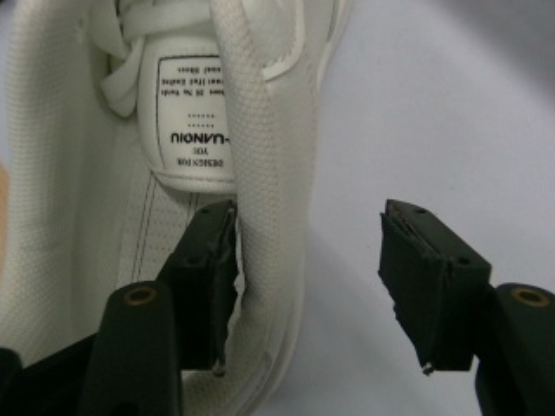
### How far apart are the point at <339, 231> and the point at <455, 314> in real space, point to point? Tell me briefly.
approx 9.7 cm

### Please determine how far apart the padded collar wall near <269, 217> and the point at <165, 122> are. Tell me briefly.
Roughly 5.6 cm.

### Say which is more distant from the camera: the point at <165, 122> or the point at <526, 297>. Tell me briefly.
It would be the point at <165, 122>.

